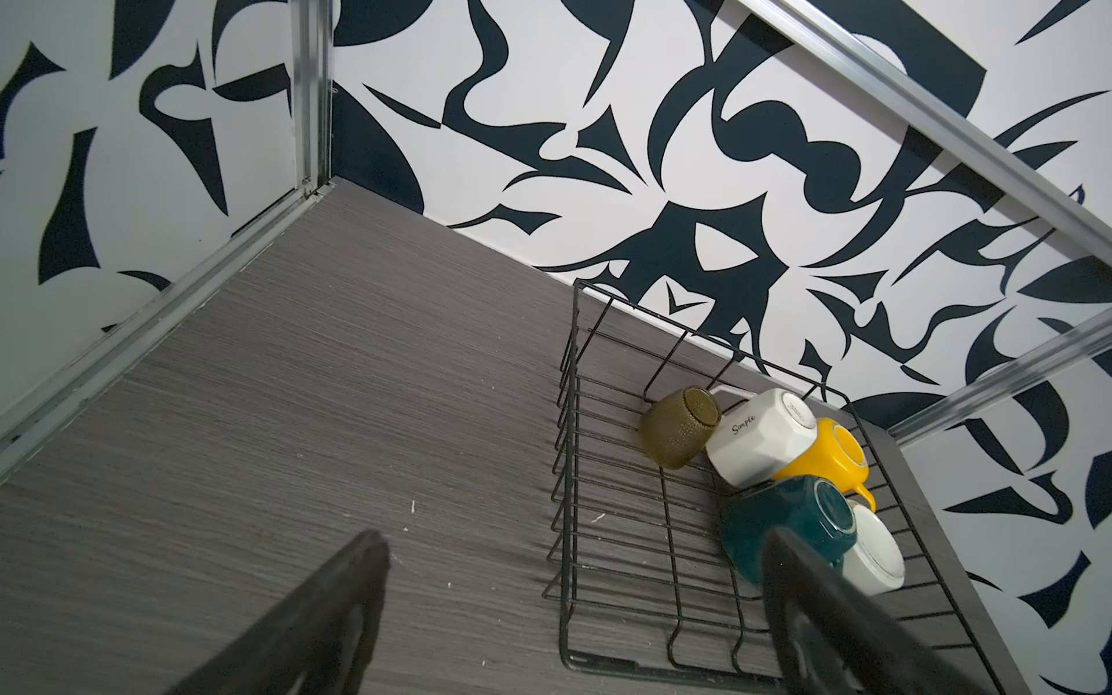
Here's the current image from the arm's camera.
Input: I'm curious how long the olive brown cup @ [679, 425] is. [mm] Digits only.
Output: 98
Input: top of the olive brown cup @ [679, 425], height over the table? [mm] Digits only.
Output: 103
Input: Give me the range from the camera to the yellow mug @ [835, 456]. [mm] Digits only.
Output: 456
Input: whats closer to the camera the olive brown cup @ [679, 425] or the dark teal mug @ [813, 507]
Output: dark teal mug
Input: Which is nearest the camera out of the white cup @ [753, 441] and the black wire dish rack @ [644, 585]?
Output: black wire dish rack
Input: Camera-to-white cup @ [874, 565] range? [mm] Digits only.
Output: 393
